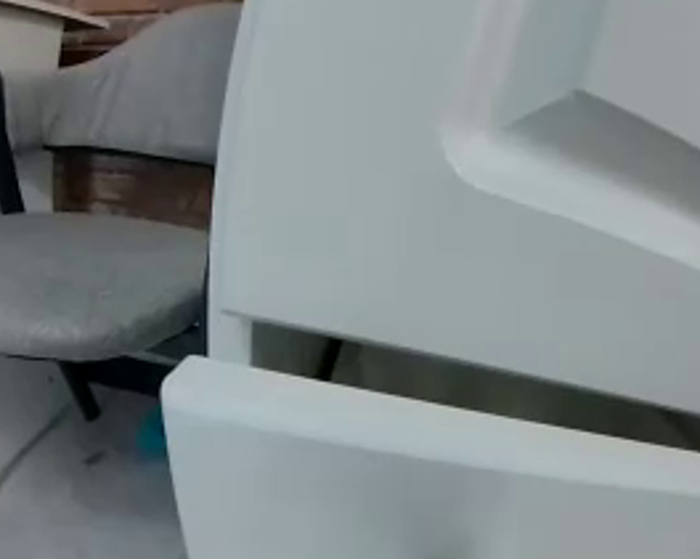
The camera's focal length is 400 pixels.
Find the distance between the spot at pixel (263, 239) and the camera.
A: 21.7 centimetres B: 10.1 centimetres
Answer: B
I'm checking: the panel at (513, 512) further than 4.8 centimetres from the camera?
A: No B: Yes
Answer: B
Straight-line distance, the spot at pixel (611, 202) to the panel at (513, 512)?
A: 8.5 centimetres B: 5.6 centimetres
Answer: A
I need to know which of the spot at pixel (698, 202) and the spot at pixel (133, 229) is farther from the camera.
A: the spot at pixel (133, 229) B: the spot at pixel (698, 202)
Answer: A
